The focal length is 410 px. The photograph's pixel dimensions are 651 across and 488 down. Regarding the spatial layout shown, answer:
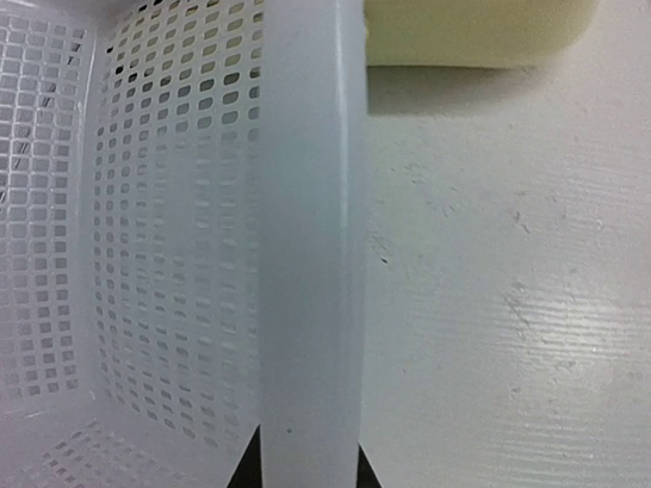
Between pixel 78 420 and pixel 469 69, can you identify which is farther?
pixel 469 69

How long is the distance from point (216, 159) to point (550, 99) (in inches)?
9.06

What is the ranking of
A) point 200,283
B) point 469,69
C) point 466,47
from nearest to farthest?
point 200,283, point 466,47, point 469,69

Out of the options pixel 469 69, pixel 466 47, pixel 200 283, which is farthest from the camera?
pixel 469 69

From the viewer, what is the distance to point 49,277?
0.732ft

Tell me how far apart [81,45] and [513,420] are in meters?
0.36

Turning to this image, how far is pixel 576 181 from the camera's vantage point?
0.742 ft

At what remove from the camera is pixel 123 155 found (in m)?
0.21

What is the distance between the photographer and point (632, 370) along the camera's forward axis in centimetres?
18.3

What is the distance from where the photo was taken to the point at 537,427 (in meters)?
0.19

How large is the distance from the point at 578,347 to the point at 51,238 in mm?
330

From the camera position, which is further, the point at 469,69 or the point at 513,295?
the point at 469,69

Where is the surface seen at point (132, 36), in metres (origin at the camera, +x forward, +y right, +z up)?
(0.216, -0.122, 0.131)

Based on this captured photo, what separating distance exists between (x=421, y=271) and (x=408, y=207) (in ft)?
0.14

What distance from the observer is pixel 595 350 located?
194 mm

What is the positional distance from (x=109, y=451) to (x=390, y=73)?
328mm

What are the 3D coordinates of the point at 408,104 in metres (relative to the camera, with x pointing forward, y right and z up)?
(0.277, 0.060, 0.099)

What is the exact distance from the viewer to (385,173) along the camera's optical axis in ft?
0.87

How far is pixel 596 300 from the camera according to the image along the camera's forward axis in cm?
20.2

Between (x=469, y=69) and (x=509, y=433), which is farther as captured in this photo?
(x=469, y=69)

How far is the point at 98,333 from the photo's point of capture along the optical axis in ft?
0.78

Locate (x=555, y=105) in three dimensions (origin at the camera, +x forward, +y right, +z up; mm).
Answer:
(245, 163, 95)

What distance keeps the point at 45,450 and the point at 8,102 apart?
8.73 inches
